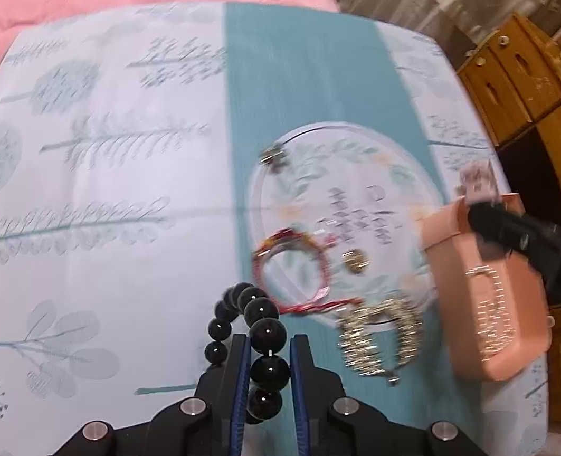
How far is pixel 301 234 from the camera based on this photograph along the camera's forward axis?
25.6 centimetres

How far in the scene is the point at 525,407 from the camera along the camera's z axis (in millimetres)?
261

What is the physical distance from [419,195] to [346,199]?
8.9 centimetres

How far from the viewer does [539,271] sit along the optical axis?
10.3 cm

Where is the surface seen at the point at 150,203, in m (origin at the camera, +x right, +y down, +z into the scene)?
(-0.102, -0.021, 0.242)

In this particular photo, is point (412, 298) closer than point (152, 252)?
No

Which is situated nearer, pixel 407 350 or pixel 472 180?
pixel 472 180

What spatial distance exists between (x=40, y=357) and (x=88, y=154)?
0.564 feet

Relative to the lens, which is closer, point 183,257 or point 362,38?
point 183,257

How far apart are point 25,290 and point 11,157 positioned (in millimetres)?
132

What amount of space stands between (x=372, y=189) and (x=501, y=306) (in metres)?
0.20

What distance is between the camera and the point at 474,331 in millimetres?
227

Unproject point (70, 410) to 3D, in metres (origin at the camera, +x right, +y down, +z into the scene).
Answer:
(-0.153, 0.129, 0.172)

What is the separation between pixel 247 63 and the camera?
1.056 feet

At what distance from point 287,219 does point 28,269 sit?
0.713ft

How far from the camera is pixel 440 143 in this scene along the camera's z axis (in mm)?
353

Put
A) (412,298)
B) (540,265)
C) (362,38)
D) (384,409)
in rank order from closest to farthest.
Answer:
(540,265)
(384,409)
(412,298)
(362,38)

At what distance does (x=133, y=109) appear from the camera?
10.62 inches

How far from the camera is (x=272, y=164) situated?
0.921 ft

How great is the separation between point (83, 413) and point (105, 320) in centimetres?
7.4

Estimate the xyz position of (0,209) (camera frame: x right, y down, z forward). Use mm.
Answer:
(-243, -23, 206)

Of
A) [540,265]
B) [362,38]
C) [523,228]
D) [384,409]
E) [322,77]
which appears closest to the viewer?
[540,265]

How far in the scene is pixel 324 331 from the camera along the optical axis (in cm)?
24.0
